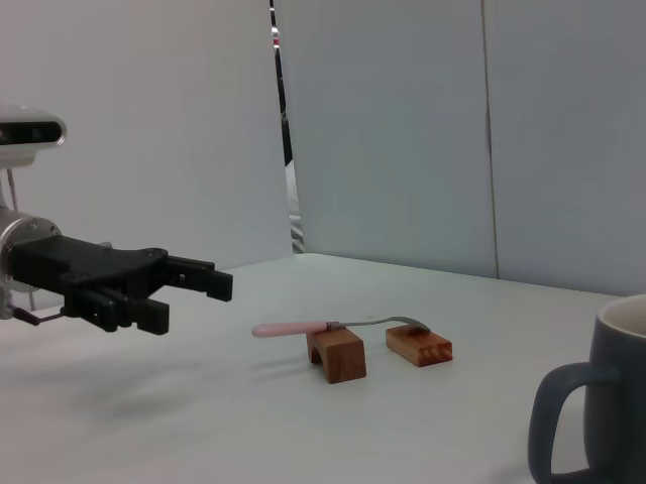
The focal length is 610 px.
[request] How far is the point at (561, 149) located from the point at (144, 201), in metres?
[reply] 0.566 metres
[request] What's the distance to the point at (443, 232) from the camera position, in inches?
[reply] 31.2 inches
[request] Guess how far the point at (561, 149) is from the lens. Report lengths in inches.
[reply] 25.1 inches
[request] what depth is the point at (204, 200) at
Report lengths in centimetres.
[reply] 93.9 centimetres
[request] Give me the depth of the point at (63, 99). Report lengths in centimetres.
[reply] 81.0 centimetres
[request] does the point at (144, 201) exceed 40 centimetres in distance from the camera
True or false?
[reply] True
